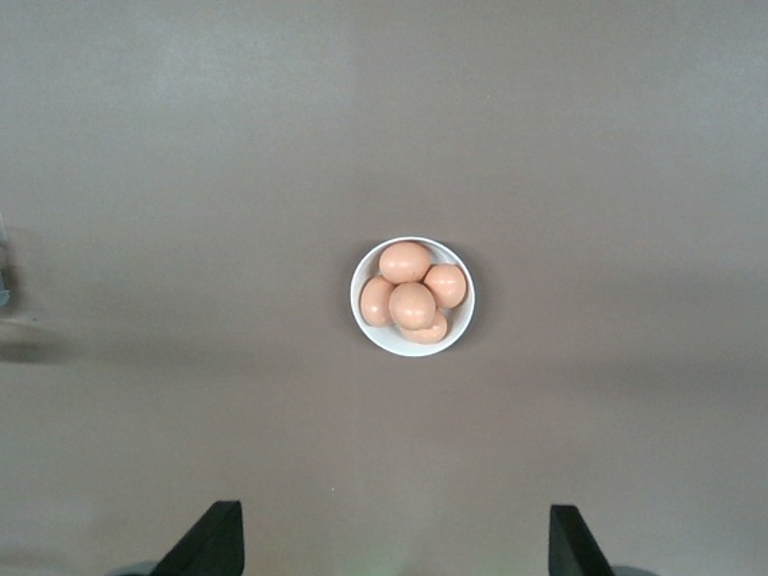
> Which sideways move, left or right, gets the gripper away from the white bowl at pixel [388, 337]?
Right.
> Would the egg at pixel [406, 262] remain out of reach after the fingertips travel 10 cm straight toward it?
Yep.
